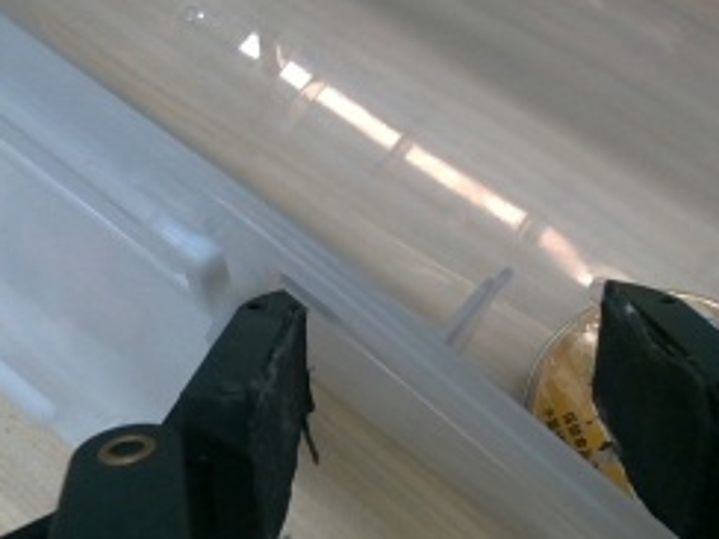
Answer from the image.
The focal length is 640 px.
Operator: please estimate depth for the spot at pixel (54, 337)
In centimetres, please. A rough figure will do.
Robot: 18
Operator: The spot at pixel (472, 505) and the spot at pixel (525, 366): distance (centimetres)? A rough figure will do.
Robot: 4
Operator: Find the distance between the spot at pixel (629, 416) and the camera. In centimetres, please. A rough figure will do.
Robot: 9
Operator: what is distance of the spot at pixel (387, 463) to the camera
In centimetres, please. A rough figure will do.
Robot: 17
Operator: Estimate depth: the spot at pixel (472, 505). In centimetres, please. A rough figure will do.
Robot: 16
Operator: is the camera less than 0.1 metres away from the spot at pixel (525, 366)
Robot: no
